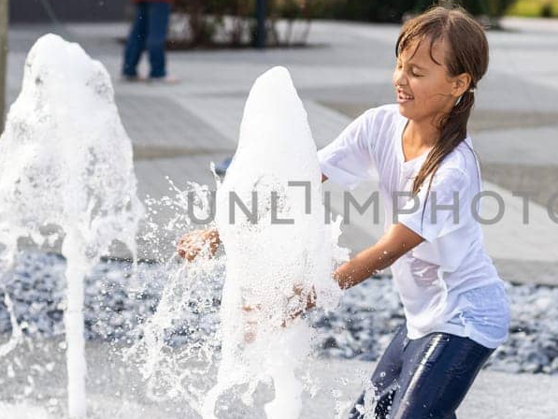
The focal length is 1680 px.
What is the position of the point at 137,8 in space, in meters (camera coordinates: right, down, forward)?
(-1.35, -1.93, 16.27)

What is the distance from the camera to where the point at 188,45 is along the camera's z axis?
1993cm

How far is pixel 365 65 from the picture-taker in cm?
1807

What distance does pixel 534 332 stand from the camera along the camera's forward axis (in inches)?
258

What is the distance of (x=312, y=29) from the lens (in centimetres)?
2433

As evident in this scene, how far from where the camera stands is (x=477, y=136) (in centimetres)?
1249

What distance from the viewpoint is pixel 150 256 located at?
8088mm

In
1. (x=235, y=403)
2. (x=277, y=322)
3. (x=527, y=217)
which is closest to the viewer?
(x=277, y=322)

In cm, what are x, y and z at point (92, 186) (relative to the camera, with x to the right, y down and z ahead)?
(-66, -8, 598)

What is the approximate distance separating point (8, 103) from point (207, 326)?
23.6ft

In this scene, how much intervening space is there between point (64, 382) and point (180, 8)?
1423cm

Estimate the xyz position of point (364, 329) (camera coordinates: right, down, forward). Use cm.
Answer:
(34, 48, 671)

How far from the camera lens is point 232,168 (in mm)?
3380

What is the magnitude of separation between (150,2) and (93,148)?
10200mm

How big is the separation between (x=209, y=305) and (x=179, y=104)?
941 cm

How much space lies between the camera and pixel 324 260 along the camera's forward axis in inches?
131

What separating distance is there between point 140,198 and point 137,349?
304 cm

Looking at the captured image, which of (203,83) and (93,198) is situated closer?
(93,198)

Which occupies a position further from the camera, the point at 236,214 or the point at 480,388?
the point at 480,388

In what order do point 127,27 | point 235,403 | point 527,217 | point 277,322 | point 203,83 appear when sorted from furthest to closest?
point 127,27 > point 203,83 > point 527,217 > point 235,403 > point 277,322

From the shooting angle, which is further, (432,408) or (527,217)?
(527,217)

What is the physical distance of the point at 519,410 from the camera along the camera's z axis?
5.62m

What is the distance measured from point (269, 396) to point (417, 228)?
2405 millimetres
